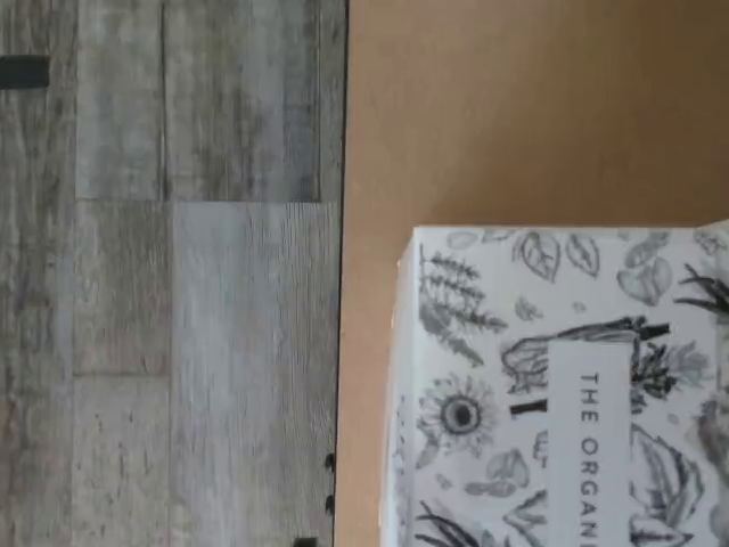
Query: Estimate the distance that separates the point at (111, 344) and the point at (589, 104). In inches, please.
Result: 10.9in
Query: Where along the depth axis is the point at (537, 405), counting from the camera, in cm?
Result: 12.4cm
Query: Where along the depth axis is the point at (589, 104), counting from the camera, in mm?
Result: 308mm
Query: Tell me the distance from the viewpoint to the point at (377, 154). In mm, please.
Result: 309mm
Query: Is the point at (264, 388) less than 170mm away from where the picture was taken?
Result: No
